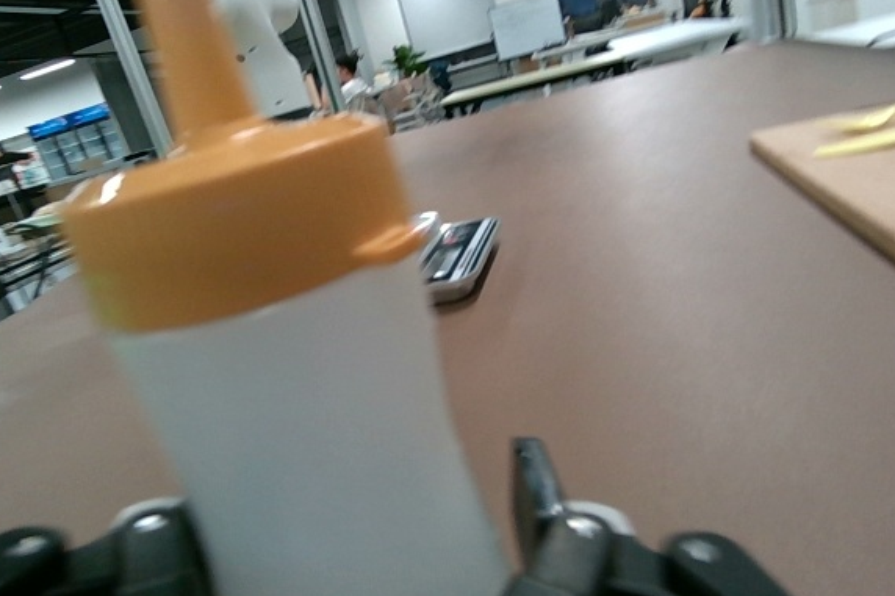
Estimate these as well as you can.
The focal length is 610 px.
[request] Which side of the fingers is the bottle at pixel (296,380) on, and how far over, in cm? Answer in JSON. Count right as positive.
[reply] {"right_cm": -0.8}
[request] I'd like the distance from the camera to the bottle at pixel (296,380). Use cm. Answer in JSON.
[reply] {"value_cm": 8.0}
